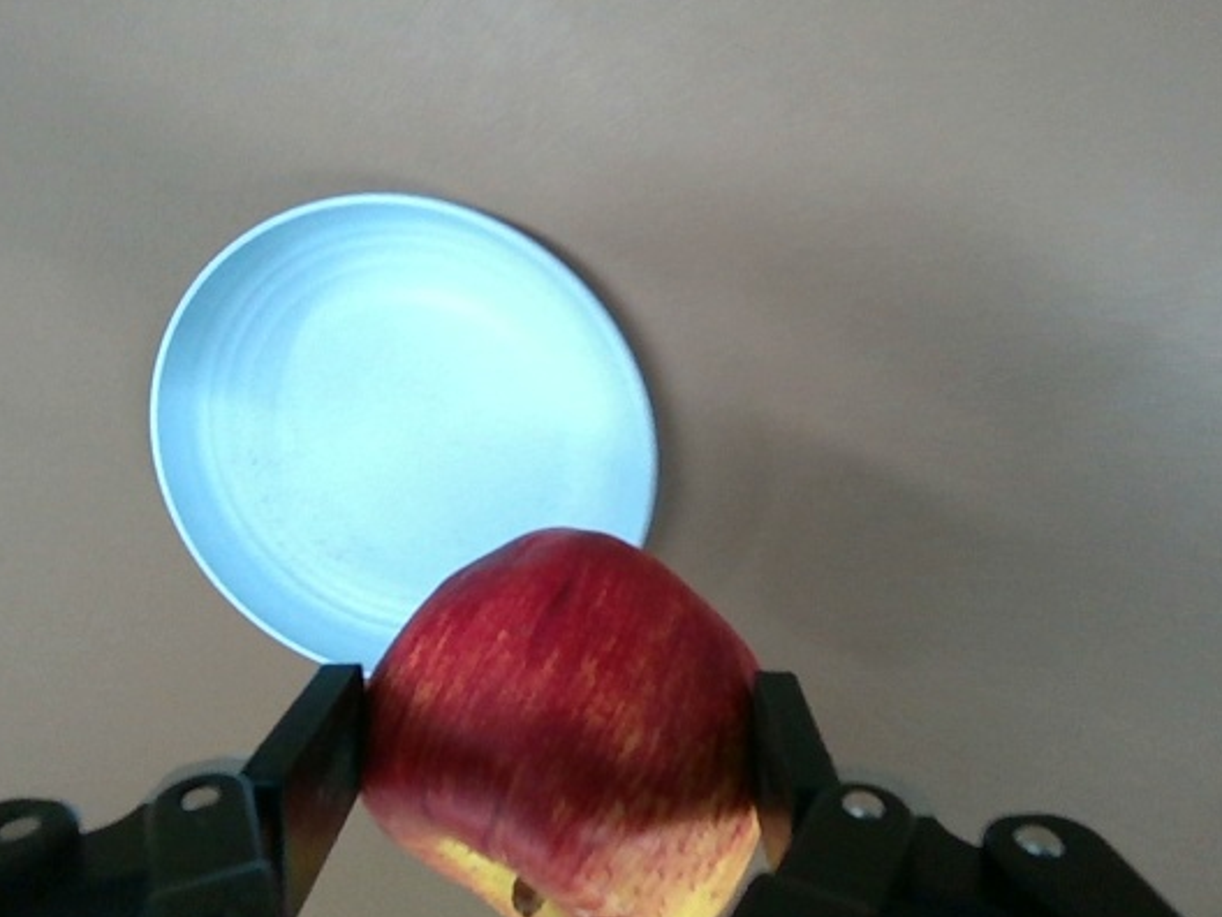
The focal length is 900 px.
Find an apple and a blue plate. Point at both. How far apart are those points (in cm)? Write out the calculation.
Apple: at (556, 744), depth ≈ 12.6 cm
Blue plate: at (392, 390), depth ≈ 36.1 cm
Offset across the image ≈ 9.7 cm
Depth offset = 36.1 - 12.6 = 23.5 cm
Straight-line distance = √(offset across the image² + depth offset²) = √(9.7² + 23.5²) = 25.4 cm
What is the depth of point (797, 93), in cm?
31.9
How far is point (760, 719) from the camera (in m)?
0.143
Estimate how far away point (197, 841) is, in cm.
10.2
